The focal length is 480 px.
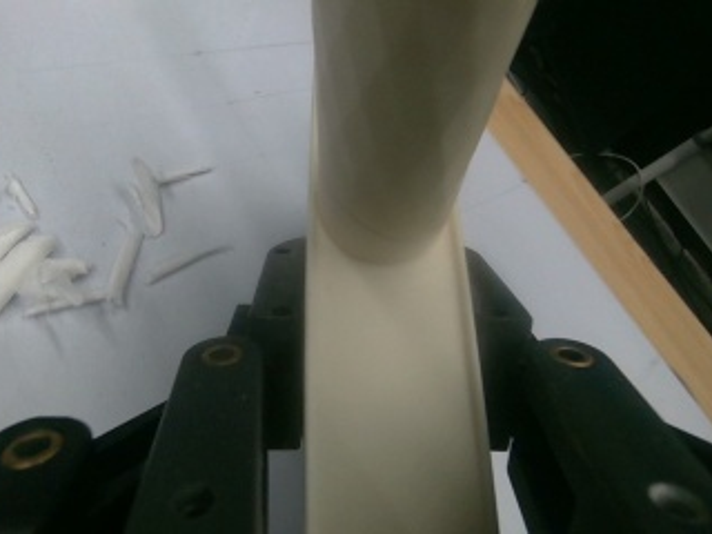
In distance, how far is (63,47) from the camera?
18.1cm

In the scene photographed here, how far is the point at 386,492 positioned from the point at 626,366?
229 mm

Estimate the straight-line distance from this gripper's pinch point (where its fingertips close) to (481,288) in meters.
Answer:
0.030

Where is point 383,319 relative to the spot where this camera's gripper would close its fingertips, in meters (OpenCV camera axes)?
(0.002, 0.000, -0.030)

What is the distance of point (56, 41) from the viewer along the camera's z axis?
181 millimetres

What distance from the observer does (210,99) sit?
20.4cm

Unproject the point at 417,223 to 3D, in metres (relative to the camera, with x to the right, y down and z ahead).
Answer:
(0.010, -0.008, 0.085)

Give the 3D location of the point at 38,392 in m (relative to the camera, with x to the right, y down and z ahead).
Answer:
(-0.087, 0.035, 0.127)

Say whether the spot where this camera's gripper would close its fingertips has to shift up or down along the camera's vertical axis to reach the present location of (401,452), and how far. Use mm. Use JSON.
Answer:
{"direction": "down", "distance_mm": 18}

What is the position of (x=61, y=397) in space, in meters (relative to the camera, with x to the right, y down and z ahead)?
(-0.082, 0.036, 0.129)

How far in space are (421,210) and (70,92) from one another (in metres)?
0.160

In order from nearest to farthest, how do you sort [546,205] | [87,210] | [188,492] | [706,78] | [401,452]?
1. [188,492]
2. [401,452]
3. [87,210]
4. [546,205]
5. [706,78]

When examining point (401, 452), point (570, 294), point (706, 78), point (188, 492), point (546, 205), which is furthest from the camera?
point (706, 78)

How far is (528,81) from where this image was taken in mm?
1674

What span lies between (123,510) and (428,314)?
0.054 m

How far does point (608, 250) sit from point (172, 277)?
0.922 ft

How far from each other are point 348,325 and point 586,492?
0.134 feet

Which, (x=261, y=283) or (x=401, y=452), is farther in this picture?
(x=261, y=283)

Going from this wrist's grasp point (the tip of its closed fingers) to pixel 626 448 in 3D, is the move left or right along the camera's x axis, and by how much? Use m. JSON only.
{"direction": "right", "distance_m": 0.028}

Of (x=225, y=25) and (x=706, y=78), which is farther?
(x=706, y=78)

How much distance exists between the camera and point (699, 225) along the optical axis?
53.67 inches

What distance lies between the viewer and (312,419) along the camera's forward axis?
7.2 centimetres

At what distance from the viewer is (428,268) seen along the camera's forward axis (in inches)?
3.52

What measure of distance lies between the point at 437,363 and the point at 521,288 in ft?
0.581

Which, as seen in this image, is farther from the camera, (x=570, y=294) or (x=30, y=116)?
(x=570, y=294)

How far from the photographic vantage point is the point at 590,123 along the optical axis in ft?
5.001

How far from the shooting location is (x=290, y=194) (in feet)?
0.656
